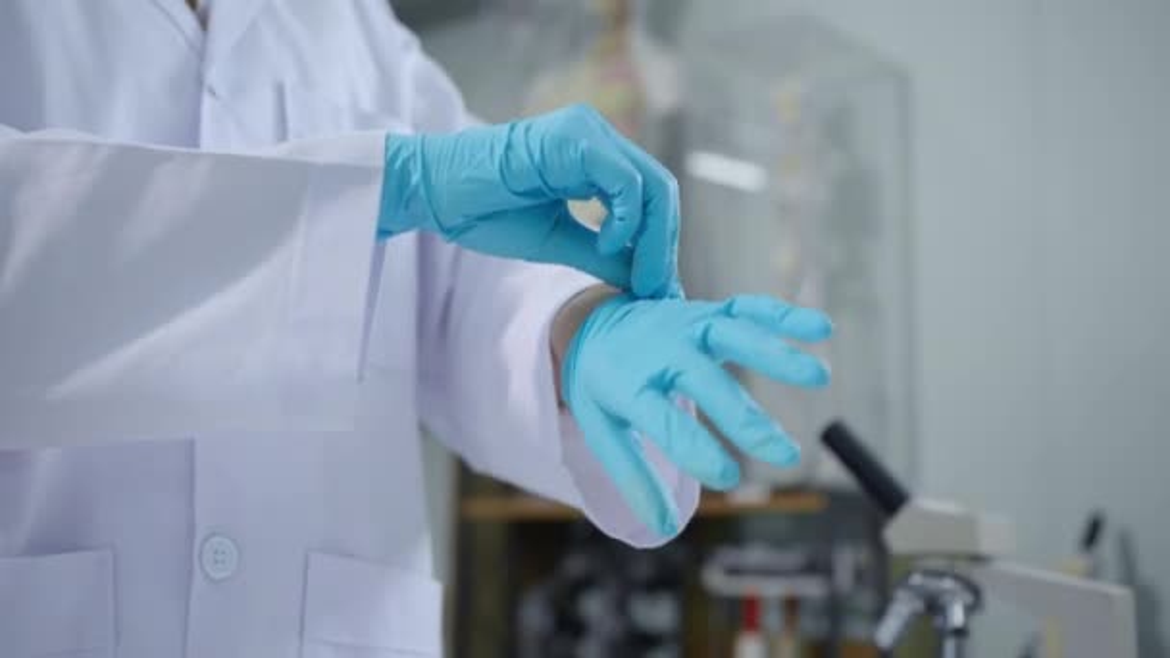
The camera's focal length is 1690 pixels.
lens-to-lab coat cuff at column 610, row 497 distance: 118 cm
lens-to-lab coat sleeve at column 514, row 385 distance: 120 cm
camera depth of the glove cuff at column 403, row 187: 107 cm
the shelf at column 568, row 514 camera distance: 251 cm
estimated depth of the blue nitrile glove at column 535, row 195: 106 cm
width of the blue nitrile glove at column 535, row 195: 9 cm
